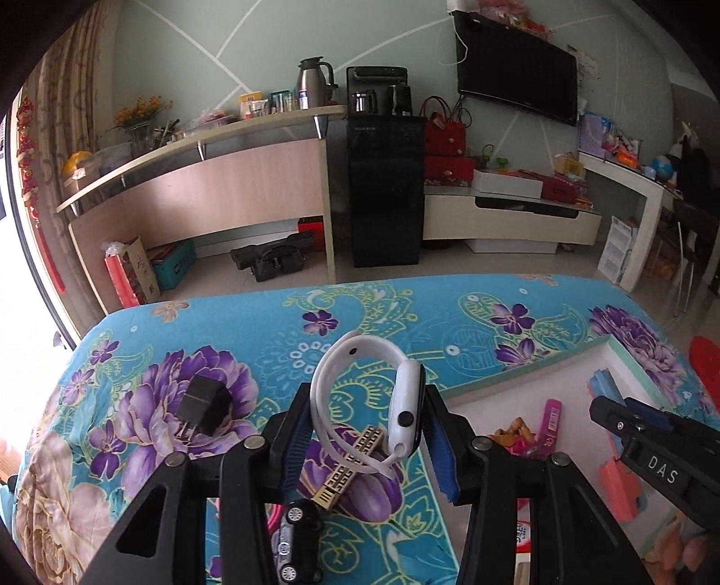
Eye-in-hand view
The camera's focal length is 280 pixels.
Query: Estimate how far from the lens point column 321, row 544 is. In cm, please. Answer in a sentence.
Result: The camera depth at point column 321, row 544 is 14.8 centimetres.
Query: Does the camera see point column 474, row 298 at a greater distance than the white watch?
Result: yes
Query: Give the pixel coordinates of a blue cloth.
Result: column 252, row 328
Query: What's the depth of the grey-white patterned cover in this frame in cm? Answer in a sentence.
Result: I can't spot any grey-white patterned cover.
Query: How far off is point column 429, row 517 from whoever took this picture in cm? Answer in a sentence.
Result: From where the picture was taken, point column 429, row 517 is about 16.2 centimetres away.
